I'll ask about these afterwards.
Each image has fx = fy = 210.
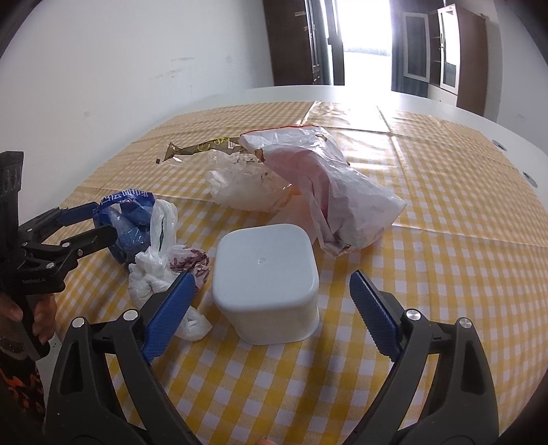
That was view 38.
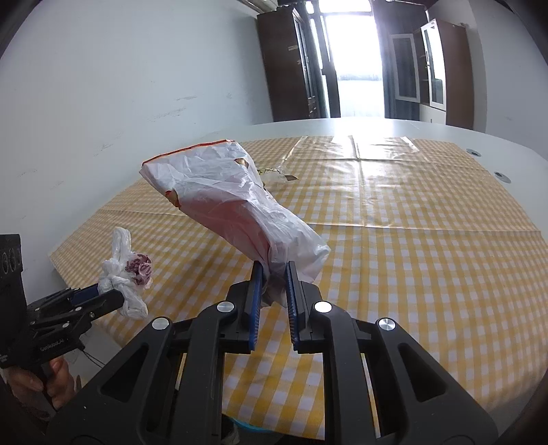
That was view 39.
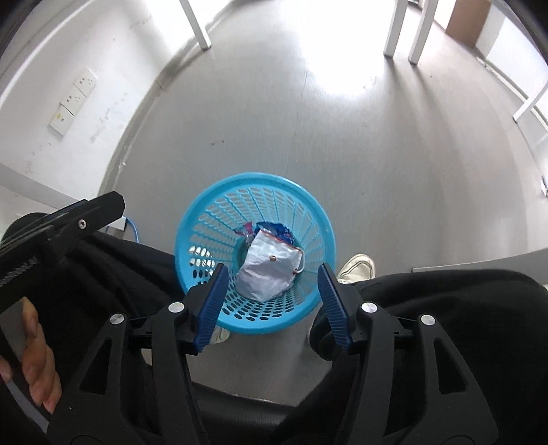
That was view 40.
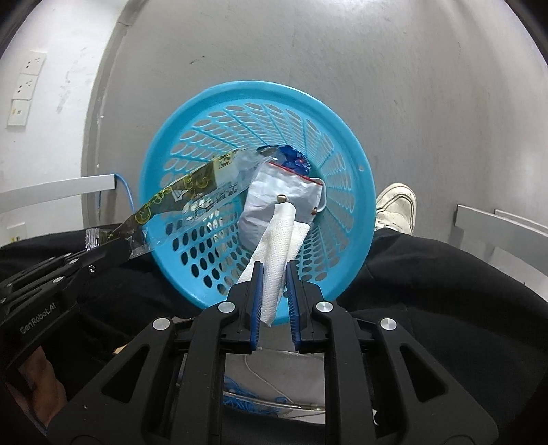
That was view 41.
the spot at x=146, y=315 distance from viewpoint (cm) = 21.3
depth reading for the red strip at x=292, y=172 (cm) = 30.7
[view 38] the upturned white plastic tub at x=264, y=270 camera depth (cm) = 10.2
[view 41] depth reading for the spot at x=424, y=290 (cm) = 13.9
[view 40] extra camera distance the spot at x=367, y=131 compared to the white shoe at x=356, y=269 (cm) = 13.1
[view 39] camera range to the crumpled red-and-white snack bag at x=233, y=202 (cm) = 12.1
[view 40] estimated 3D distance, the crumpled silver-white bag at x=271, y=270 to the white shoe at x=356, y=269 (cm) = 21.0
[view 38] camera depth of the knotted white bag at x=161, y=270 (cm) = 12.5
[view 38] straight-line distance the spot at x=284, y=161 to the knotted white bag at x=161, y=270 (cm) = 11.8
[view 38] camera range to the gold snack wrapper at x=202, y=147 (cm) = 21.2
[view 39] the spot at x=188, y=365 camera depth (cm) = 4.7
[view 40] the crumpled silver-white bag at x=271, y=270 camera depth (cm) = 42.7
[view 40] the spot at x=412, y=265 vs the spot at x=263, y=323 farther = spot at x=412, y=265
